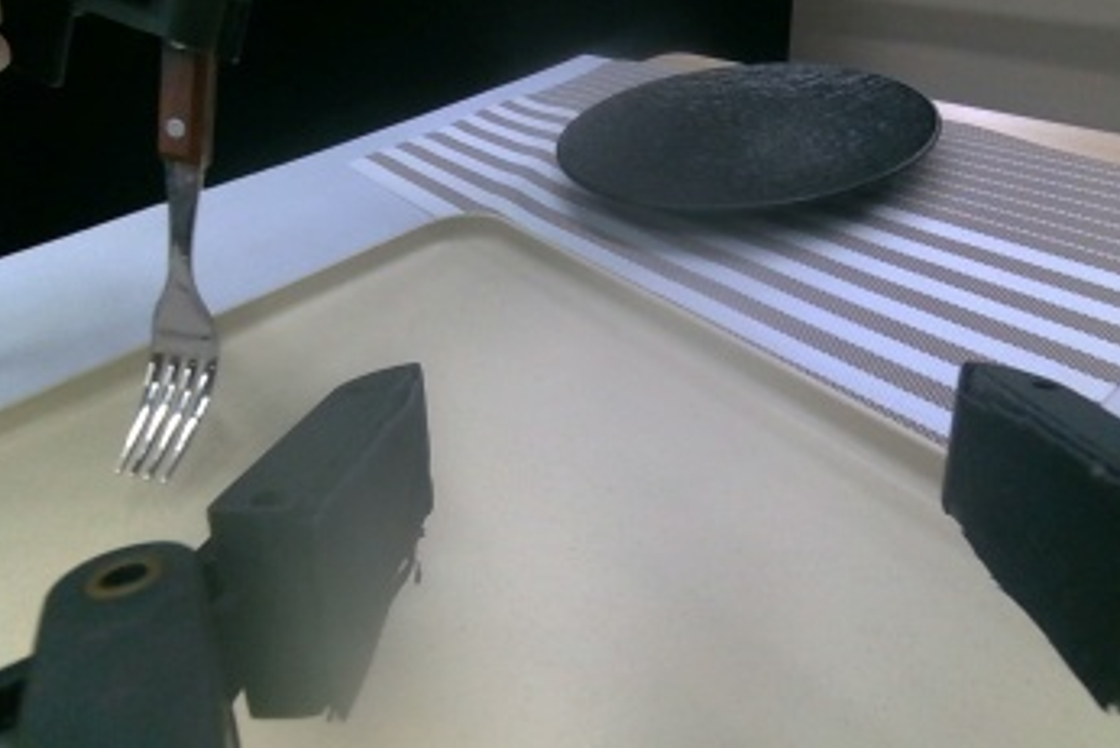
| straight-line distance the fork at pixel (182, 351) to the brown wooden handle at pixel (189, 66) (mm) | 98 |
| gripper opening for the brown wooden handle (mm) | 16 |
